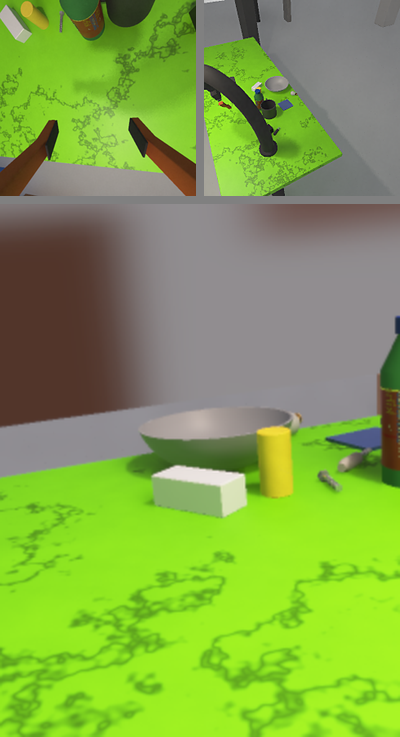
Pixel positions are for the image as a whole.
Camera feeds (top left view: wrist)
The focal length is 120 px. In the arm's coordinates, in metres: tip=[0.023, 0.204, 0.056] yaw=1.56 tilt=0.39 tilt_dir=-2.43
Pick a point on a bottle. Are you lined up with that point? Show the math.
Bottle: at (85, 17)
Spot straight below the gripper: (106, 103)
Error right in the picture ~ -0.020 m
Error up in the picture ~ 0.134 m
Picture right, in the arm's axes = (cos(yaw), sin(yaw)) = (cos(1.56), sin(1.56)) = (0.011, 1.000)
Picture up, in the arm's axes = (-sin(yaw), cos(yaw)) = (-1.000, 0.011)
Move = error right * picture right + error up * picture up = -0.020 * (0.011, 1.000) + 0.134 * (-1.000, 0.011) = (-0.134, -0.019) m
Goal = tip + move = (0.023, 0.204) + (-0.134, -0.019) = (-0.111, 0.185) m
Distance to move = sqrt((-0.134)**2 + (-0.019)**2) = 0.135 m
Lined up (within 0.02 m)? 0.135 >= 0.02, so no
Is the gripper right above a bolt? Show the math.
Bolt: at (61, 20)
Spot straight below the gripper: (106, 103)
Error right in the picture ~ -0.095 m
Error up in the picture ~ 0.180 m
Picture right, in the arm's axes = (cos(yaw), sin(yaw)) = (cos(1.56), sin(1.56)) = (0.011, 1.000)
Picture up, in the arm's axes = (-sin(yaw), cos(yaw)) = (-1.000, 0.011)
Move = error right * picture right + error up * picture up = -0.095 * (0.011, 1.000) + 0.180 * (-1.000, 0.011) = (-0.181, -0.093) m
Goal = tip + move = (0.023, 0.204) + (-0.181, -0.093) = (-0.158, 0.111) m
Distance to move = sqrt((-0.181)**2 + (-0.093)**2) = 0.203 m
Lined up (within 0.02 m)? 0.203 >= 0.02, so no
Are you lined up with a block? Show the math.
Block: at (15, 24)
Spot straight below the gripper: (106, 103)
Error right in the picture ~ -0.198 m
Error up in the picture ~ 0.179 m
Picture right, in the arm's axes = (cos(yaw), sin(yaw)) = (cos(1.56), sin(1.56)) = (0.011, 1.000)
Picture up, in the arm's axes = (-sin(yaw), cos(yaw)) = (-1.000, 0.011)
Move = error right * picture right + error up * picture up = -0.198 * (0.011, 1.000) + 0.179 * (-1.000, 0.011) = (-0.181, -0.196) m
Goal = tip + move = (0.023, 0.204) + (-0.181, -0.196) = (-0.158, 0.008) m
Distance to move = sqrt((-0.181)**2 + (-0.196)**2) = 0.267 m
Lined up (within 0.02 m)? 0.267 >= 0.02, so no
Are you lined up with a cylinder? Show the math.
Cylinder: at (34, 15)
Spot straight below the gripper: (106, 103)
Error right in the picture ~ -0.132 m
Error up in the picture ~ 0.176 m
Picture right, in the arm's axes = (cos(yaw), sin(yaw)) = (cos(1.56), sin(1.56)) = (0.011, 1.000)
Picture up, in the arm's axes = (-sin(yaw), cos(yaw)) = (-1.000, 0.011)
Move = error right * picture right + error up * picture up = -0.132 * (0.011, 1.000) + 0.176 * (-1.000, 0.011) = (-0.177, -0.130) m
Goal = tip + move = (0.023, 0.204) + (-0.177, -0.130) = (-0.154, 0.074) m
Distance to move = sqrt((-0.177)**2 + (-0.130)**2) = 0.220 m
Lined up (within 0.02 m)? 0.220 >= 0.02, so no
